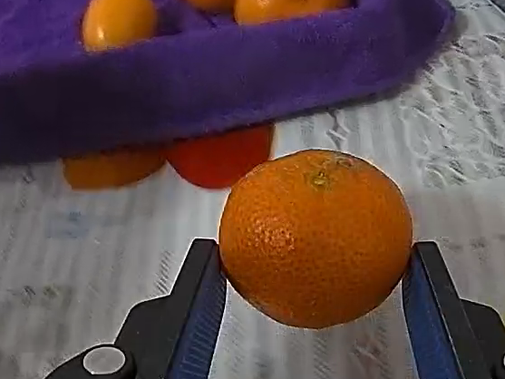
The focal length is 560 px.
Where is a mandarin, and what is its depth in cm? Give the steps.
Position in the image: (315, 231)
Endpoints: (224, 267), (408, 210)
Apparent size = sqrt((408 - 224)**2 + (267 - 210)**2) = 193 px
True size ~ 3.9 cm
Depth = focal length * true size / apparent size = 560 * 3.9 / 193 = 11.3 cm
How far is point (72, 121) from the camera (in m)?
0.193
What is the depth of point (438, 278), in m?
0.100
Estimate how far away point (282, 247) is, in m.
0.103
